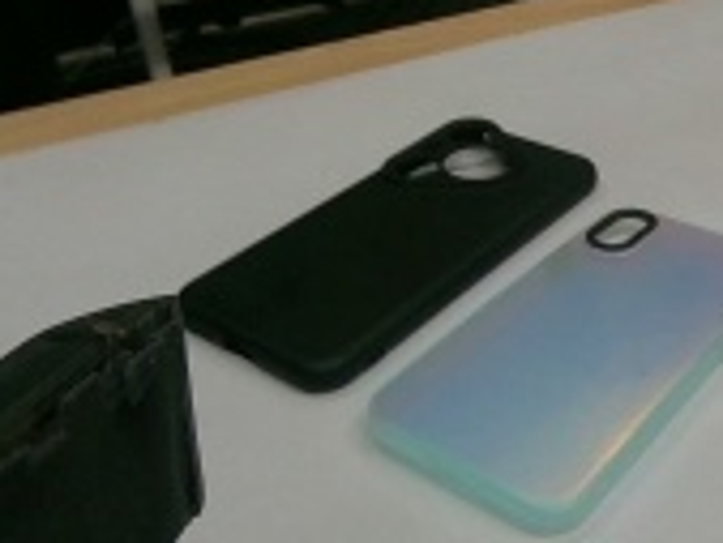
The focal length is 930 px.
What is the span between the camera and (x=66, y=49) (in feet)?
6.789

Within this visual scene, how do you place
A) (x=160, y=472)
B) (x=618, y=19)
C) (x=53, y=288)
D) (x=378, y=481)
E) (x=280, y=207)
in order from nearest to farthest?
(x=160, y=472), (x=378, y=481), (x=53, y=288), (x=280, y=207), (x=618, y=19)

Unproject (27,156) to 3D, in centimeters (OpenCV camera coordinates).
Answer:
(-14.5, -5.1, 45.9)

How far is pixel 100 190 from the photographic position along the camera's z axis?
42.3 cm

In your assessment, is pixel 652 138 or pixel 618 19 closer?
pixel 652 138

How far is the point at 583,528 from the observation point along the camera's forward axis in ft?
0.779

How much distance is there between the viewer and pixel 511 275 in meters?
0.337

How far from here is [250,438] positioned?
0.285 meters

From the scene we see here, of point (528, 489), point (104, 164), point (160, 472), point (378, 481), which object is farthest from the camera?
point (104, 164)

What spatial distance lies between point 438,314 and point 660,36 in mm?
275

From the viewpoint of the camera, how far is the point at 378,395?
282 millimetres

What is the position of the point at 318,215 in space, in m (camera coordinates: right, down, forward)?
(-0.015, -0.021, 0.366)

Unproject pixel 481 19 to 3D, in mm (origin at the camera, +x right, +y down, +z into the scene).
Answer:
(79, -163, 605)

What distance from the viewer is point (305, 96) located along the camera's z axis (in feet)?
1.586

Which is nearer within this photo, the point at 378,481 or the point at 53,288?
the point at 378,481

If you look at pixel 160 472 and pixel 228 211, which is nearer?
pixel 160 472

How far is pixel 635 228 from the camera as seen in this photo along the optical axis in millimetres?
336

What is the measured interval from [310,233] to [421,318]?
2.52 inches

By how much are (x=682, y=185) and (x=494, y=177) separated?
3.11 inches

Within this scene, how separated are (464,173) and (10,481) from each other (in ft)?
1.076

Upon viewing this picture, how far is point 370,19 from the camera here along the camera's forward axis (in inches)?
89.74

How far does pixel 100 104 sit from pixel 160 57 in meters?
1.313

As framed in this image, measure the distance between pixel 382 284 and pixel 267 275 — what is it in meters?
0.041
